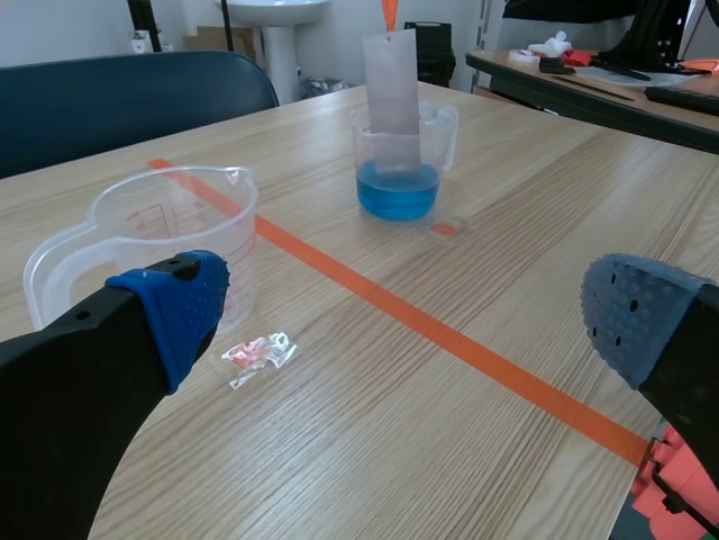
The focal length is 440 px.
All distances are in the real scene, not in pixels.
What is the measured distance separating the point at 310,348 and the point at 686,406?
22.3 cm

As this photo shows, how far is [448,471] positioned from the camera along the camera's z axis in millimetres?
218

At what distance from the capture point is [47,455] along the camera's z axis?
2.47 inches

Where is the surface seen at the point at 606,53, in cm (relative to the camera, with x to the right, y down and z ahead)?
(49.2, -45.5, 88.6)

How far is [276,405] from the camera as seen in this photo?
9.70 inches

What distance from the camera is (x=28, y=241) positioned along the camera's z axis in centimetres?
36.9

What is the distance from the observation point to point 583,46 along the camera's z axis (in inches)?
41.15

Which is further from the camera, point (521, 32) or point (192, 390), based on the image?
point (521, 32)

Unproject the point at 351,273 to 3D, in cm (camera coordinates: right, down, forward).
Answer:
(-1.0, -0.3, 34.7)

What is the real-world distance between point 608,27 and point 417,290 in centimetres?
104.8

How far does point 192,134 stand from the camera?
1.898ft

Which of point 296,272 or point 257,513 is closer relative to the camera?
point 257,513

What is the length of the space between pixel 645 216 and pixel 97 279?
50.0cm

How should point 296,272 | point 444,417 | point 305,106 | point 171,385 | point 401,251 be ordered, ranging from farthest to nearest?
point 305,106 → point 401,251 → point 296,272 → point 444,417 → point 171,385

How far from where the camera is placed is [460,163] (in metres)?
0.531

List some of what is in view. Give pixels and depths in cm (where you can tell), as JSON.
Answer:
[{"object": "plate", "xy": [392, 101], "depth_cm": 35.9}, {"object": "empty beaker", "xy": [147, 241]}]

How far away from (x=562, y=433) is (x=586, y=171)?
1.280 ft

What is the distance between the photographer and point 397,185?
38.6 centimetres
